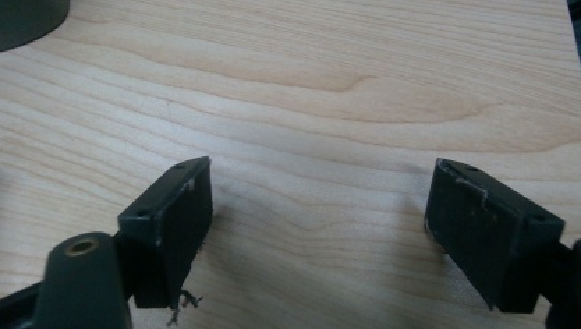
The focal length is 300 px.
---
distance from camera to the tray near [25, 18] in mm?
146 millimetres
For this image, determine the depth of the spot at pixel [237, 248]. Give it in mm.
100 millimetres
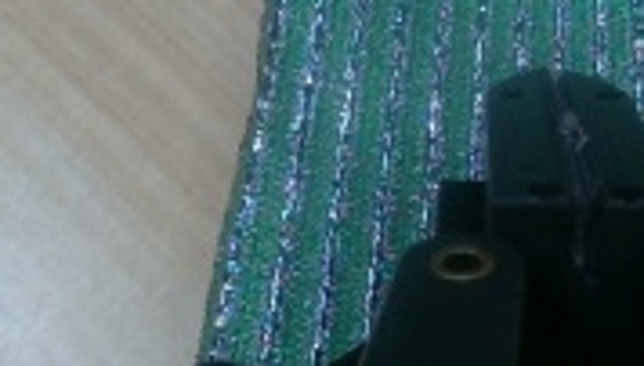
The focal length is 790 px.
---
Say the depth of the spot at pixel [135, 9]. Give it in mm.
139 millimetres
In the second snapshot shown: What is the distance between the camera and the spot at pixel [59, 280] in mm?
127 millimetres
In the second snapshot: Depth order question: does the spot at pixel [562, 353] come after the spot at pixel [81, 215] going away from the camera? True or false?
false
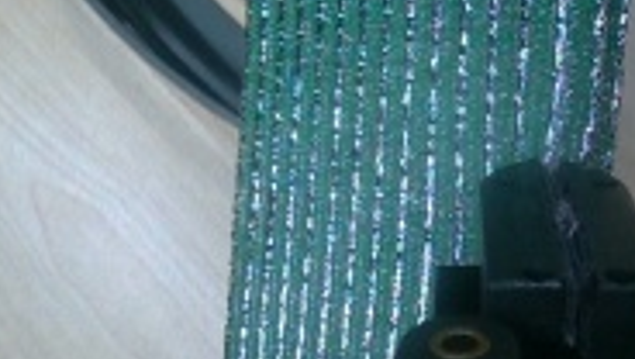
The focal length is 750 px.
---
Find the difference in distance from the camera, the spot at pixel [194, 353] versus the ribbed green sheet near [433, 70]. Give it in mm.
122 millimetres
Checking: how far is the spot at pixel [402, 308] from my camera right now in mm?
136 millimetres
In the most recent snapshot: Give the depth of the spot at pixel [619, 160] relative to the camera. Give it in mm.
234 millimetres
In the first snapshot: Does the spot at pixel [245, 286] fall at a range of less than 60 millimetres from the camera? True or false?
false
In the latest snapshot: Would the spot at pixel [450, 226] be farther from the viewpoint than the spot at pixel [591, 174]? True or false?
true
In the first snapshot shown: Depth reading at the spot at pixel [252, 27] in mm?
152 millimetres
